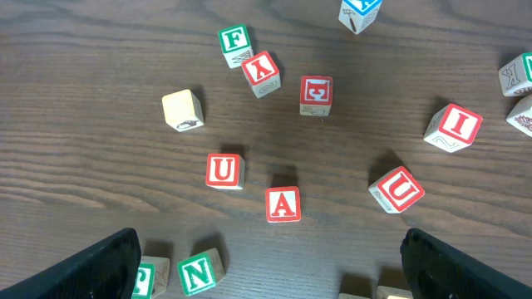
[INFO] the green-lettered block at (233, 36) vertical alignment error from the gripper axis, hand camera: 55 mm up
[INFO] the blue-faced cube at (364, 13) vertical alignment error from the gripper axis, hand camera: 77 mm up
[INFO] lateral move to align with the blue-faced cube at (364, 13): 99 mm right
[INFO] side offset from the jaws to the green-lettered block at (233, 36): 35 mm left
